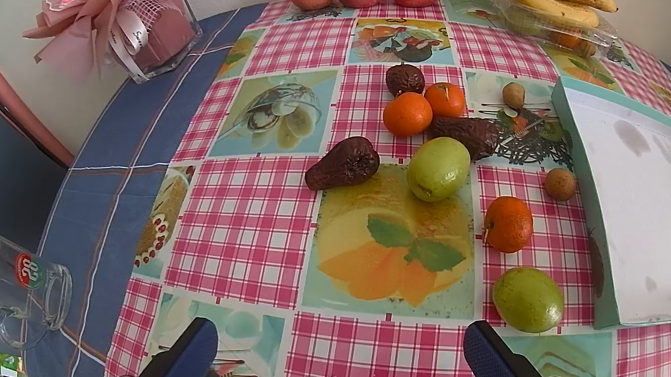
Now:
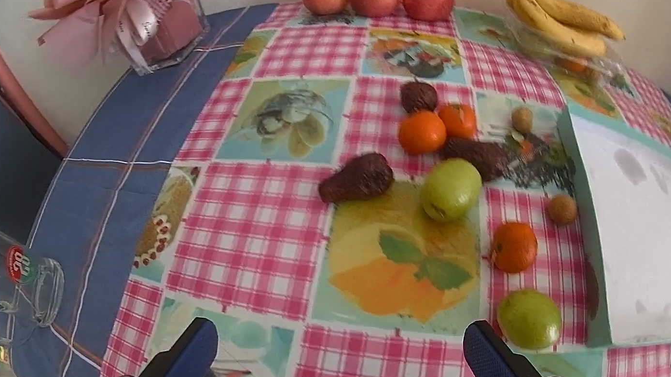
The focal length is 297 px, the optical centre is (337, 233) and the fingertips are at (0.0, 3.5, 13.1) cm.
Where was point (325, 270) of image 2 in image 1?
[314, 257]
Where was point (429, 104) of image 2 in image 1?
[414, 86]
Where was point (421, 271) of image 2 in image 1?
[411, 254]
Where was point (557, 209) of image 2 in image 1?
[554, 184]
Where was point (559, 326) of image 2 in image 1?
[562, 306]
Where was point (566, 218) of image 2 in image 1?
[564, 193]
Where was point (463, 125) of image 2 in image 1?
[450, 104]
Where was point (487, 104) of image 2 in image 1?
[477, 83]
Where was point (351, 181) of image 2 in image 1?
[336, 167]
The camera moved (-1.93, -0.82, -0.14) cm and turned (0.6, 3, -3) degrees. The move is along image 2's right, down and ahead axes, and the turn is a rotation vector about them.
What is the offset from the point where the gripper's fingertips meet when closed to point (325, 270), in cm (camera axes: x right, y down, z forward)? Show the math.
In image 1: (314, 257)
Lens distortion: small
With the camera's turn undone = (314, 257) rotated by (-0.6, -3, 3) degrees = (297, 259)
Shift in x = 297 - 325 = -28 px
Pixels from centre = 297 - 337 = -40 px
Depth = (focal length · move right - pixels from centre · move ahead) / shift = (297 · (-1.93) - (-40) · (-0.14)) / (-28) = (-573.21 - 5.6) / (-28) = -578.81 / (-28) = 20.7 cm
Right of the camera = (x - centre x) · depth / focal length = (325 - 337) · 20.7 / 297 = -0.8 cm
Down from the camera = (y - centre y) · depth / focal length = (270 - 233) · 20.7 / 297 = 2.6 cm
Offset = (right, down, depth) - fingertips = (-0.8, 2.6, 20.7) - (0.0, 3.5, 13.1) = (-0.8, -0.9, 7.6) cm
Between the fingers? no
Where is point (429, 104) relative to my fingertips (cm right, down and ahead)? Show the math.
In image 1: (414, 86)
Lens distortion: large, but it has little effect on this depth
With the camera's turn undone = (414, 86) rotated by (-0.6, -3, 3) degrees = (405, 95)
Shift in x = 405 - 429 = -24 px
Pixels from centre = 405 - 337 = 68 px
Depth = (focal length · move right - pixels from centre · move ahead) / shift = (297 · (-1.93) - 68 · (-0.14)) / (-24) = (-573.21 - (-9.52)) / (-24) = -563.69 / (-24) = 23.5 cm
Right of the camera ≈ 8.0 cm
Down from the camera ≈ -11.4 cm
Offset = (right, down, depth) - fingertips = (8.0, -11.4, 23.5) - (0.0, 3.5, 13.1) = (8.0, -14.9, 10.4) cm
Between the fingers? no
